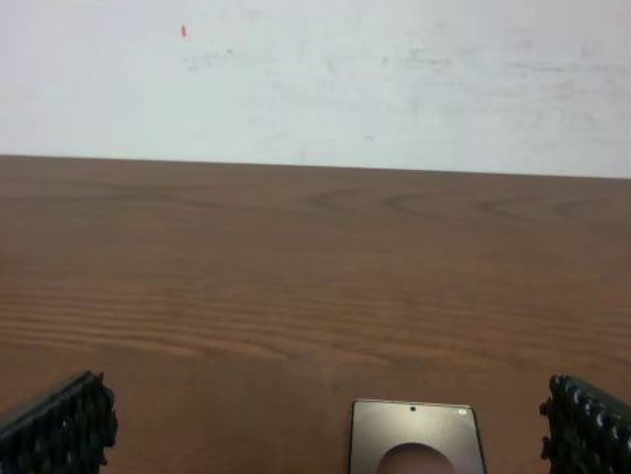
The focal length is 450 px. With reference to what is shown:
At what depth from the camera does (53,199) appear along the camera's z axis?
0.525 metres

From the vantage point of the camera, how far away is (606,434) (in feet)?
0.244

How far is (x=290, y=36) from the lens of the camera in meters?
0.532

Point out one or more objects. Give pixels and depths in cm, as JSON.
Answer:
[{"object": "pale wall", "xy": [336, 75], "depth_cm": 55.0}]

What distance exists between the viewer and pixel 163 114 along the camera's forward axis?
590mm

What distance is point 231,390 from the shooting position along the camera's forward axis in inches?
11.73

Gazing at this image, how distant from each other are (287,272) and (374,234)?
0.360 feet

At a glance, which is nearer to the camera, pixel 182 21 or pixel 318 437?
pixel 318 437

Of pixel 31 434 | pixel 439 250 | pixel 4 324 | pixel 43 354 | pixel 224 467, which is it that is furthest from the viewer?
pixel 439 250

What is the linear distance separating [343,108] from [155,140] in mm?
253

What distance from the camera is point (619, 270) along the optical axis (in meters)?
0.412

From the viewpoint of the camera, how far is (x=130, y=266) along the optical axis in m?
0.416

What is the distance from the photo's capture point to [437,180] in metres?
0.578

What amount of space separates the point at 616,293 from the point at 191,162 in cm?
51.8

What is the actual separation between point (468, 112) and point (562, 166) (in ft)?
0.513

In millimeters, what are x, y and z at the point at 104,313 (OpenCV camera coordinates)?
(-166, 60, 361)

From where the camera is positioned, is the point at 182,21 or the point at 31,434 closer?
the point at 31,434

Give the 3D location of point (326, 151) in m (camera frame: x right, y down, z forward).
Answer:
(0.015, -0.114, 0.600)
